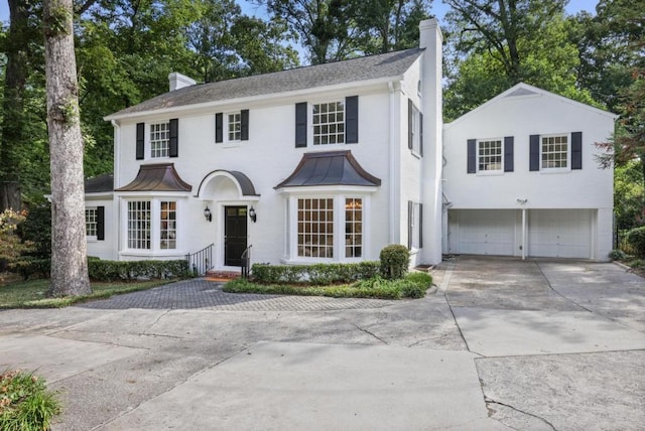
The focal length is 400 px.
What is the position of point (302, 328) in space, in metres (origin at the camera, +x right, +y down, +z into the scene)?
(-0.35, 2.03, 7.22)

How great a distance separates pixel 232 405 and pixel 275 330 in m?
2.90

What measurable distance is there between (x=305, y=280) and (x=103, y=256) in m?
9.62

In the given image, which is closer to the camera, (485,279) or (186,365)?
(186,365)

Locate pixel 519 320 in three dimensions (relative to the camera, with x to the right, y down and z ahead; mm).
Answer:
(3671, 1962, 7500)

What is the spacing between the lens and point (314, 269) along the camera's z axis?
11.1 metres

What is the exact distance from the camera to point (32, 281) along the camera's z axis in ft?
49.4

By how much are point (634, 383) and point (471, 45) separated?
91.1ft

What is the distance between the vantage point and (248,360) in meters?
5.65

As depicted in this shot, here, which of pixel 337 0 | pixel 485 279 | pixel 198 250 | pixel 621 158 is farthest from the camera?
pixel 337 0

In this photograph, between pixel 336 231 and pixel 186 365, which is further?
pixel 336 231

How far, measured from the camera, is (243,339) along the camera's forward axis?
664 centimetres

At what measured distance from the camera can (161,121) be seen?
15.6m

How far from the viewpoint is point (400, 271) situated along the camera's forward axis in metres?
10.8

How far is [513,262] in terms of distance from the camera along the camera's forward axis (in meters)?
16.2

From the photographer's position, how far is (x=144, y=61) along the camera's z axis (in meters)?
20.3

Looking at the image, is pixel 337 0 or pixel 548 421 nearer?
pixel 548 421

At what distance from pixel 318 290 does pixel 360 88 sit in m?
6.18

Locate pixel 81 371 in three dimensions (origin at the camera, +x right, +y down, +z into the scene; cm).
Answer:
(-318, 205, 530)

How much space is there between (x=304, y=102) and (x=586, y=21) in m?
24.4

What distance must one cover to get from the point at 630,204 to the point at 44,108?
25.6m

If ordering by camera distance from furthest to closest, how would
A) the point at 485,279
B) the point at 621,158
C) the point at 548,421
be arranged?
the point at 485,279
the point at 621,158
the point at 548,421

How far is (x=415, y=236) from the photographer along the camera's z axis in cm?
1419
